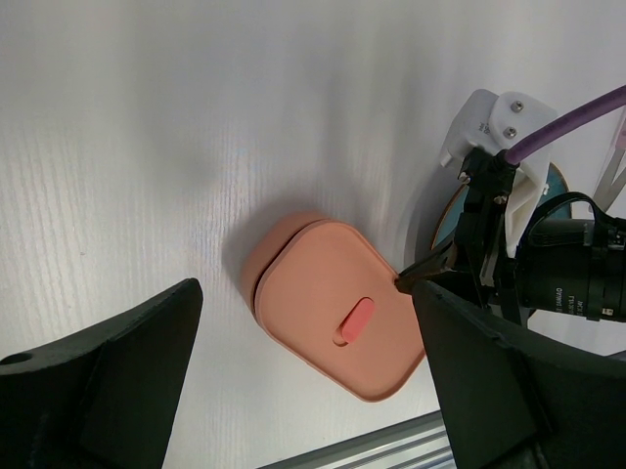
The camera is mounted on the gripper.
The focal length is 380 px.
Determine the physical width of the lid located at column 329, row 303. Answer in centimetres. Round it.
Roughly 10 cm
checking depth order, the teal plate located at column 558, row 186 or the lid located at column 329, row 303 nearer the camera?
The lid
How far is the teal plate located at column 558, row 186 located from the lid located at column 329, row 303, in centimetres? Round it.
Roughly 30 cm
